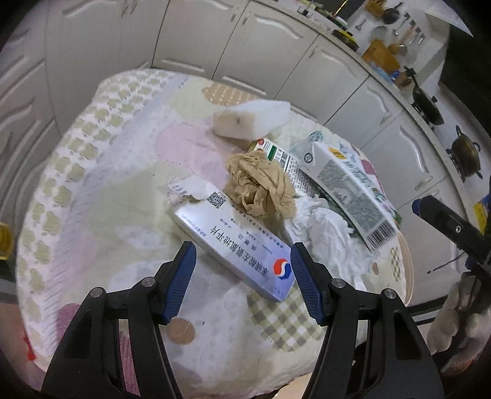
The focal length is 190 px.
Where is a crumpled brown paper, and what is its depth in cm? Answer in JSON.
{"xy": [261, 187], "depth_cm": 14.2}
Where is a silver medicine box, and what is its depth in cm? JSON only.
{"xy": [233, 242], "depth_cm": 13.9}
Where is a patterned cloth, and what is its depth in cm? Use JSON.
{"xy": [107, 184], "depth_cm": 13.6}
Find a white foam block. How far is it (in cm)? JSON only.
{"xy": [252, 118], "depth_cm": 17.7}
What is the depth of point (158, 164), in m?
0.167
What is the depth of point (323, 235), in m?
0.154
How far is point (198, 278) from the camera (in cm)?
13.5
